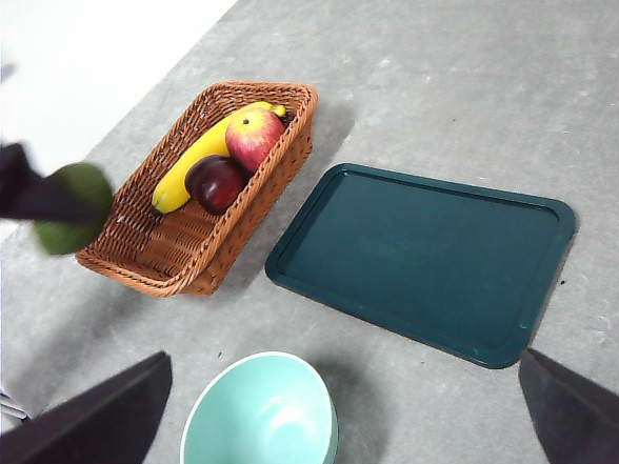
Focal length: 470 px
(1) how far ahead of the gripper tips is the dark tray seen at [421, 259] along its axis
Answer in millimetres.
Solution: 299 millimetres
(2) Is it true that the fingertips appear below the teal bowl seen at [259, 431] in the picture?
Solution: no
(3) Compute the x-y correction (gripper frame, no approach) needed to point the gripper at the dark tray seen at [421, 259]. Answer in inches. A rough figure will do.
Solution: 3 inches to the right, 4 inches down
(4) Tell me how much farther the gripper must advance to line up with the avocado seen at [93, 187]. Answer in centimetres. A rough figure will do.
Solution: 28 centimetres
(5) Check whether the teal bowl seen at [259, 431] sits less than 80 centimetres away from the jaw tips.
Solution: yes
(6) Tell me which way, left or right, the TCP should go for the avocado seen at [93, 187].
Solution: left
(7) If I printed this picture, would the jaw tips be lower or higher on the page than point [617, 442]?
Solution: higher
